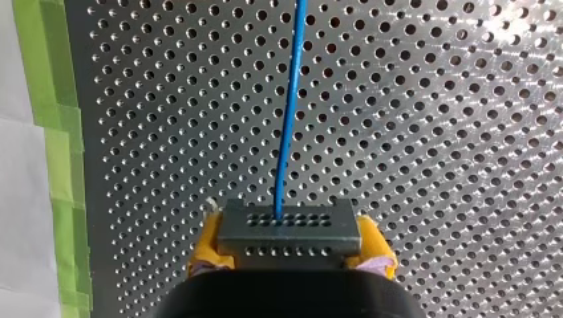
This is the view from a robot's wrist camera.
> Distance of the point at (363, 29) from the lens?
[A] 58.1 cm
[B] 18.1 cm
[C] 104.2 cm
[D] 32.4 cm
[D] 32.4 cm
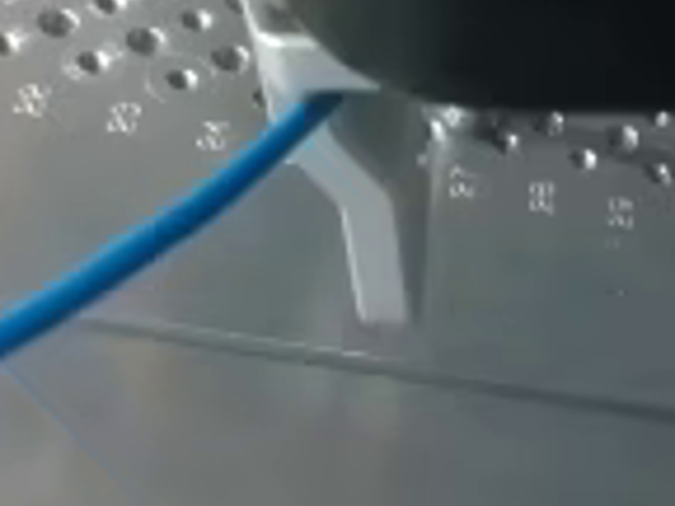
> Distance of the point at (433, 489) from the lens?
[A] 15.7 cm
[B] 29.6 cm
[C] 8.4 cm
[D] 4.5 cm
[B] 29.6 cm
